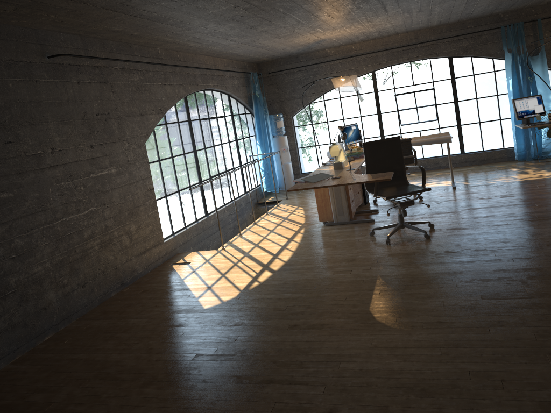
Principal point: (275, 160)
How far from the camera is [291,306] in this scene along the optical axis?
11.9ft

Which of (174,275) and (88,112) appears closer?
(88,112)

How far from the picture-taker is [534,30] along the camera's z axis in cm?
788

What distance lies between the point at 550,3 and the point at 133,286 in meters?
7.66

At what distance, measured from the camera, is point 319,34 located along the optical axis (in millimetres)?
7011

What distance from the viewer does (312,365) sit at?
8.96 feet

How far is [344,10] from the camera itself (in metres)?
5.52

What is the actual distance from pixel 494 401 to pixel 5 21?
4112 mm

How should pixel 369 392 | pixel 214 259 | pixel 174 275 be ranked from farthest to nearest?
pixel 214 259, pixel 174 275, pixel 369 392

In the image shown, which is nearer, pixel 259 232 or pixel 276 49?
pixel 259 232

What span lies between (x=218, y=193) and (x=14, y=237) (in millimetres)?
17437

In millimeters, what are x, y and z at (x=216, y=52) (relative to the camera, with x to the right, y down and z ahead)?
(-884, -1605, 7059)

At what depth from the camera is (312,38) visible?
7.27 m

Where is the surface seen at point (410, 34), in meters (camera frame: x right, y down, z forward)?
(2.40, -2.24, 8.47)

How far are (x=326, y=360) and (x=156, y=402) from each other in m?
0.98

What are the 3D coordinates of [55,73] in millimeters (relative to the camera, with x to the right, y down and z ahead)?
(-1959, -774, 4223)

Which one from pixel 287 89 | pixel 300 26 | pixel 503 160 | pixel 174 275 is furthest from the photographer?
pixel 287 89

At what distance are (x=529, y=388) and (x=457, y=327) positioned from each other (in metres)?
0.68

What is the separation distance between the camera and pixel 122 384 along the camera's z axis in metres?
2.88

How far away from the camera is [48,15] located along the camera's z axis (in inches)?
147

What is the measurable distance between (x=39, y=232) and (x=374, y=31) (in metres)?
5.86

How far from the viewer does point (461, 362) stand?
2.52m

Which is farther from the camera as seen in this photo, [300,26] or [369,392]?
[300,26]
